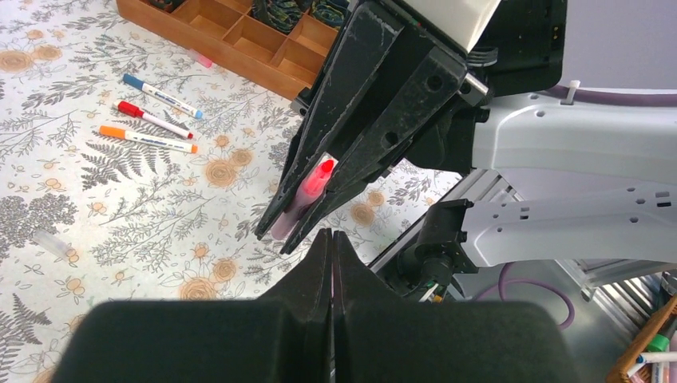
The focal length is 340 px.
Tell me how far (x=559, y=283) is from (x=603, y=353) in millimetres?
127

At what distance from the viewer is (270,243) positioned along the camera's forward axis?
0.468 meters

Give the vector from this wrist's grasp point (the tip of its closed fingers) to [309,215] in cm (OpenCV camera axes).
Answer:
(-1.4, -0.8, 2.8)

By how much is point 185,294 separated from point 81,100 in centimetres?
31.1

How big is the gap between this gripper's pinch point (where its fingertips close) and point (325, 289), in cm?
6.4

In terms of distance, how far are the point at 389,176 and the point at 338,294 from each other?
52.4cm

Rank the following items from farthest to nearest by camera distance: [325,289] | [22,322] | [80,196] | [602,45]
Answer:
[602,45]
[80,196]
[22,322]
[325,289]

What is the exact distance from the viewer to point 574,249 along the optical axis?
320 mm

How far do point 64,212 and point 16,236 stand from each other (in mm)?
48

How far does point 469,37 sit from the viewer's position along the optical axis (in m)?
0.160

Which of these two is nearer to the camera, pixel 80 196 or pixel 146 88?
pixel 80 196

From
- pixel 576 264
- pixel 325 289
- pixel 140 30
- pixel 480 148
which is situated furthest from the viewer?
pixel 576 264

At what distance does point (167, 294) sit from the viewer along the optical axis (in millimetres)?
397

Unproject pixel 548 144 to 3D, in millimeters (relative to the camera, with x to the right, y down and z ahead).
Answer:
(154, -38, 252)

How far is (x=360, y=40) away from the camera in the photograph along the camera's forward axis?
155mm

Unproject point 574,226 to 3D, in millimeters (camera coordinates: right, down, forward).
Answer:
(214, 28, 311)

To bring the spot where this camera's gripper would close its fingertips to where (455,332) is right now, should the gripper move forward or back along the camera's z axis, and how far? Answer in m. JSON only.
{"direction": "back", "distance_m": 0.117}

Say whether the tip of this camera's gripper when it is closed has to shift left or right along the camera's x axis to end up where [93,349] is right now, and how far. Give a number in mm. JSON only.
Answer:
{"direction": "left", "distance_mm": 21}

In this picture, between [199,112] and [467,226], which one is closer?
[467,226]

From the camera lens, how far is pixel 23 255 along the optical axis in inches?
14.46

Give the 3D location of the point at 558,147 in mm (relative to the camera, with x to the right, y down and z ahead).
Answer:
(161, -35, 251)

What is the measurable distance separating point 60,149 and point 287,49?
1.242 ft

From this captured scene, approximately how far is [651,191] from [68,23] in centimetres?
76.4

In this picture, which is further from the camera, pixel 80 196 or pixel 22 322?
pixel 80 196

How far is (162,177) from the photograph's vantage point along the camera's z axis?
0.459 meters

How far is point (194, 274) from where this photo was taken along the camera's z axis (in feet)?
1.369

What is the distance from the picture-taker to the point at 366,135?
17.0cm
